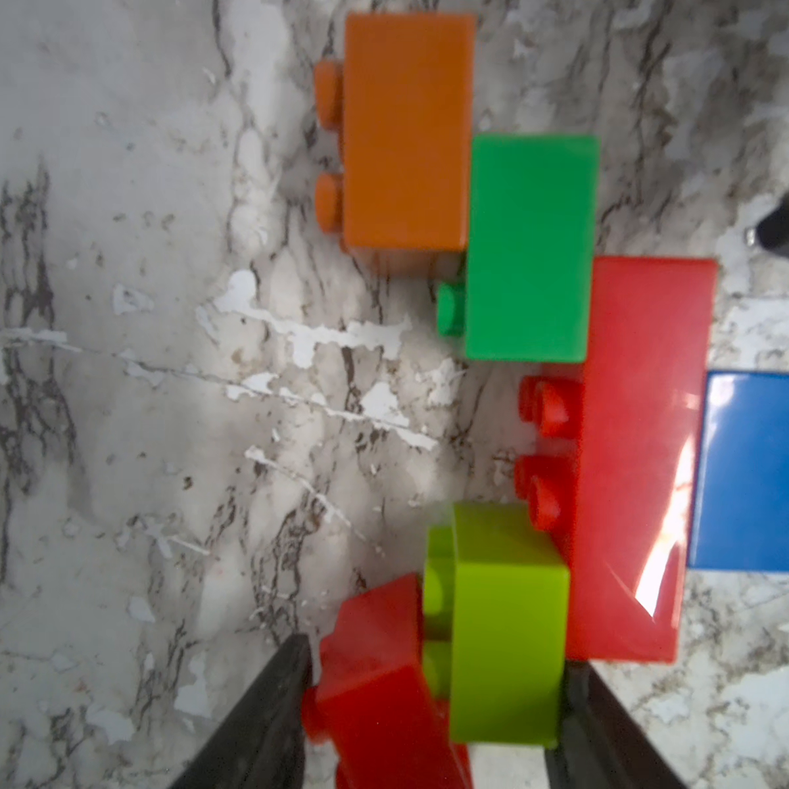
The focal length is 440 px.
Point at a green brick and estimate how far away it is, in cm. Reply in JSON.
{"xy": [511, 576], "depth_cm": 7.1}
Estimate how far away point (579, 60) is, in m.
0.093
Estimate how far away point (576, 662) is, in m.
0.080
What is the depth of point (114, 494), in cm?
10.6
